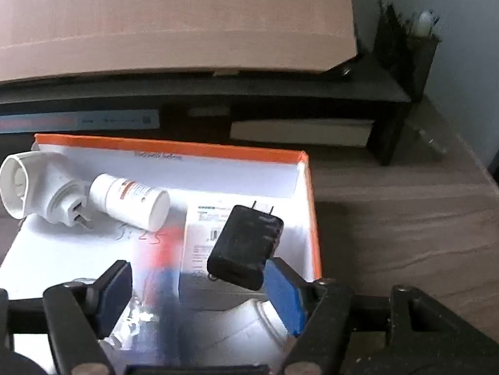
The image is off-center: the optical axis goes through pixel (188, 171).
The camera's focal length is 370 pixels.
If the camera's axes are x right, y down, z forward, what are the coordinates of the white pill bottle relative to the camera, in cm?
[-4.7, 1.5, 25.5]

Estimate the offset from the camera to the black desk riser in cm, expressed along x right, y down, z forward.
[-4.0, -7.1, 28.6]

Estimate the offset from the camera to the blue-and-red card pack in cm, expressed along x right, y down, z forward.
[-2.0, 6.5, 23.7]

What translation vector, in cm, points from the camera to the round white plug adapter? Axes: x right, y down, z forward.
[-11.5, 1.0, 25.0]

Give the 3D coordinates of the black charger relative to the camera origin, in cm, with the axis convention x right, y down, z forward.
[2.9, 3.9, 20.7]

